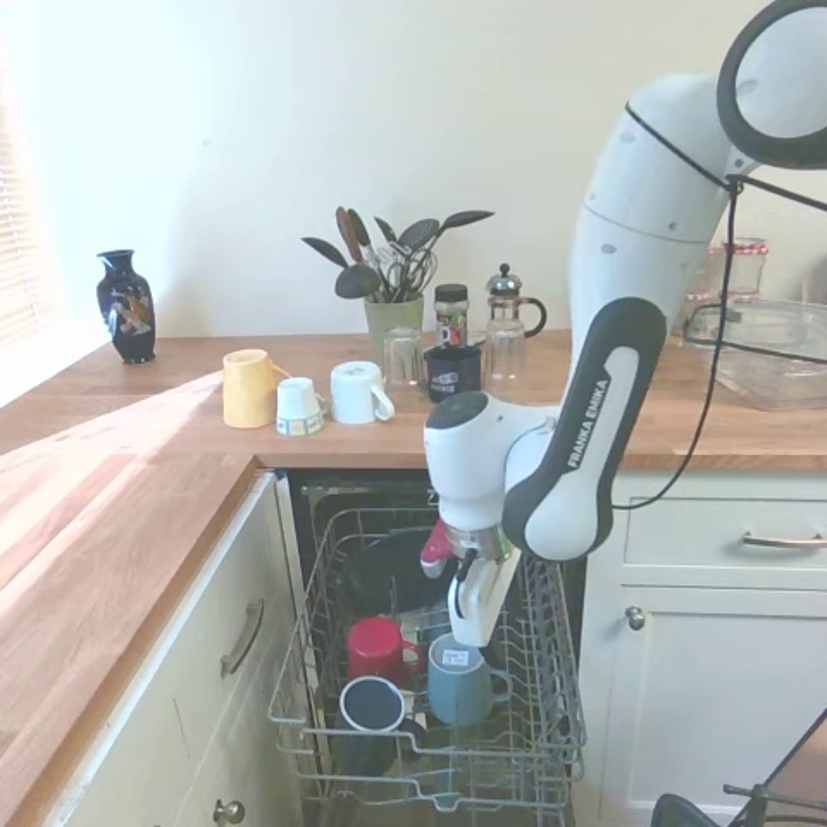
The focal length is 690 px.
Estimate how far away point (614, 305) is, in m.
0.555
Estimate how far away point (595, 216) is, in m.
0.570
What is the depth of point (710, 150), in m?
0.509
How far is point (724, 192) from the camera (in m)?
0.527
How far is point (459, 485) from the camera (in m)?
0.710
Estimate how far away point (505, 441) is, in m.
0.705
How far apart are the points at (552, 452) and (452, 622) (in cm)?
25.0
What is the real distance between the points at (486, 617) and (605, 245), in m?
0.410
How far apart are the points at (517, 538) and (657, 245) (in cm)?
28.2
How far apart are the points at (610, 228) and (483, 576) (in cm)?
38.1
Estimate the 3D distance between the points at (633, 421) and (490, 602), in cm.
28.5
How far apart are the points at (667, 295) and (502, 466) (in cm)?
24.1
